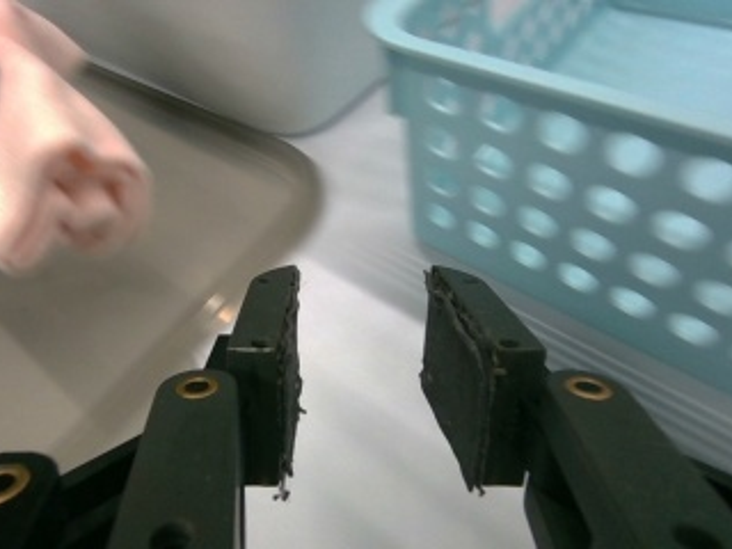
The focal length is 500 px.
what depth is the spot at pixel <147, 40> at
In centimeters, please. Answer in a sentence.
The distance from the camera to the spot at pixel <147, 40> is 22.9 cm.

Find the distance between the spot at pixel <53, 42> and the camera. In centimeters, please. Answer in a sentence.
From the lens, the spot at pixel <53, 42> is about 14.4 cm away.

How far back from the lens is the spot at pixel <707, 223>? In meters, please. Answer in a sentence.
Measured from the camera, the spot at pixel <707, 223> is 0.110 m away.

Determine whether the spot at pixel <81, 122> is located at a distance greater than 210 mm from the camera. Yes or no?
no

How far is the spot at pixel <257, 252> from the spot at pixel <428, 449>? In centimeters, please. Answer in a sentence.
The distance of the spot at pixel <257, 252> from the spot at pixel <428, 449> is about 9.4 cm.

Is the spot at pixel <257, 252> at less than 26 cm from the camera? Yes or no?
yes

